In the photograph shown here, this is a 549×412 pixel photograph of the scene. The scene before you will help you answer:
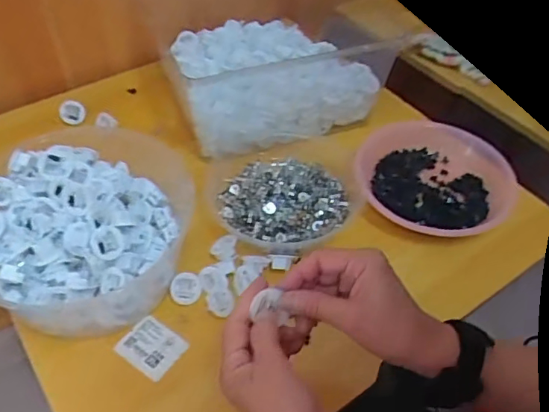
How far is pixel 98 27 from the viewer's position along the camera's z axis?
0.935 metres

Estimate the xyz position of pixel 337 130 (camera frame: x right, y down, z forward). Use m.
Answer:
(0.090, -0.107, 0.760)

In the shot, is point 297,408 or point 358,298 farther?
point 358,298

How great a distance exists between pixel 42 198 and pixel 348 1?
75.7 cm

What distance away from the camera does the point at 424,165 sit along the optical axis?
0.708 metres

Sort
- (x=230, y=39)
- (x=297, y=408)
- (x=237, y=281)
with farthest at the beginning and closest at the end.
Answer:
1. (x=230, y=39)
2. (x=237, y=281)
3. (x=297, y=408)

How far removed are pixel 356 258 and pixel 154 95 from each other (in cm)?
52.9

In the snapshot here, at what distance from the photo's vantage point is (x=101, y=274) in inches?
20.73

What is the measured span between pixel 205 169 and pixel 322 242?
0.213 m

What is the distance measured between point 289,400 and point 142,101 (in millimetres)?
588

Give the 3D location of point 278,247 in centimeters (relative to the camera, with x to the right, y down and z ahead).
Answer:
(0.5, 4.6, 58.6)

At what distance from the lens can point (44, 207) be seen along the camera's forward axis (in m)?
0.538

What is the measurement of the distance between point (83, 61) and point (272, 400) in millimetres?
894

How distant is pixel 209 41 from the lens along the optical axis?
2.699ft

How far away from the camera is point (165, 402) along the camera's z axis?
1.556 ft

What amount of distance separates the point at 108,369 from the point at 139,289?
80 mm

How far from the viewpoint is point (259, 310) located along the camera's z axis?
416 millimetres

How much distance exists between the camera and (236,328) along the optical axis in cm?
41.5

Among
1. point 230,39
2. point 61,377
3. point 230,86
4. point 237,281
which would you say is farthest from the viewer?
point 230,39

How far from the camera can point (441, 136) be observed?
0.716 m

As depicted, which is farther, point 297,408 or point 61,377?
point 61,377

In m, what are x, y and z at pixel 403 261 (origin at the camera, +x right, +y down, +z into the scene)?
(0.144, 0.062, 0.590)

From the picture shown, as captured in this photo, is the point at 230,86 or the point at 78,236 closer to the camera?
the point at 78,236
